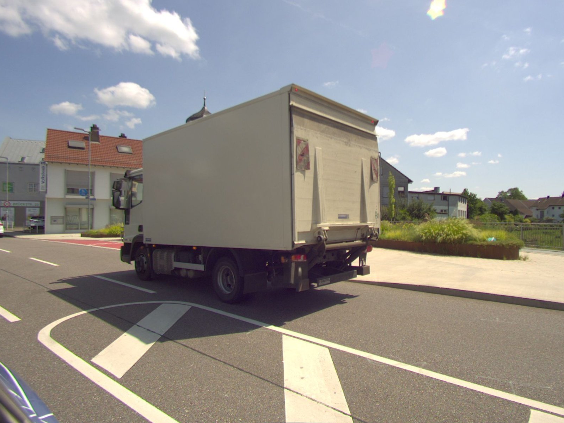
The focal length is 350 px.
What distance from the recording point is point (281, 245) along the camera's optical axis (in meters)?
4.77

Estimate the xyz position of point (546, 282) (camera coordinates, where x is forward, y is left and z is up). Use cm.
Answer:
(648, -502, -130)

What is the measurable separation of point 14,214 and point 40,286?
5042 cm

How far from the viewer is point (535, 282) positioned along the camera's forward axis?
6490 mm

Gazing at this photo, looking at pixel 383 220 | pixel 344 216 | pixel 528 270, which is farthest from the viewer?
pixel 528 270

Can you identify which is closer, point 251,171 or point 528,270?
point 251,171

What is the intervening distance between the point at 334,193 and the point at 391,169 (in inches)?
56.9

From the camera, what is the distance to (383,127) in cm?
499

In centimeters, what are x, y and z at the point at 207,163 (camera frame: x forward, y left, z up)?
(595, 124, 79)

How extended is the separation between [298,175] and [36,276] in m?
7.71

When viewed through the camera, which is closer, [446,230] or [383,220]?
[383,220]

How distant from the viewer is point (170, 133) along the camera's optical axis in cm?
676

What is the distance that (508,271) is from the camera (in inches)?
294

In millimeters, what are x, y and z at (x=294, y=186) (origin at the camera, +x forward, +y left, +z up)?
(4595, -170, 321)

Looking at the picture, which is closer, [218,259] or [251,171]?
[251,171]

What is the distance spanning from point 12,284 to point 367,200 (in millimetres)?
7717

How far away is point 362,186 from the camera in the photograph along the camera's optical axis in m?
4.46

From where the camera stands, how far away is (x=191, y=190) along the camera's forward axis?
247 inches

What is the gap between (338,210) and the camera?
13.5 feet

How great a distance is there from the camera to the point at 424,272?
797 cm

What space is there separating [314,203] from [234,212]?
1565 millimetres

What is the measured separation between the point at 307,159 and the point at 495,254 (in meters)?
8.87

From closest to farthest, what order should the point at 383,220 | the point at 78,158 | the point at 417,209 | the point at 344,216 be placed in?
the point at 344,216 < the point at 383,220 < the point at 417,209 < the point at 78,158
